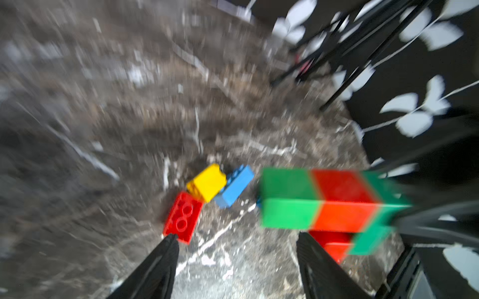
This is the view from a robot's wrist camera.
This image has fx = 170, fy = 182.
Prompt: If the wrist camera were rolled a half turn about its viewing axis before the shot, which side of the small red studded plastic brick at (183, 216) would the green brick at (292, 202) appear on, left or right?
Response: left

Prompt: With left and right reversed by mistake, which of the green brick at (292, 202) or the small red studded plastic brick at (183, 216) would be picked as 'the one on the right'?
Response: the small red studded plastic brick

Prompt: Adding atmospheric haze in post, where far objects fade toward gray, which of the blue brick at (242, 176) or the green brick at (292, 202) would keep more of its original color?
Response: the green brick

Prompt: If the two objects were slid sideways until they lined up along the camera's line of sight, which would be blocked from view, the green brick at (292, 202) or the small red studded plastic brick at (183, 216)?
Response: the small red studded plastic brick

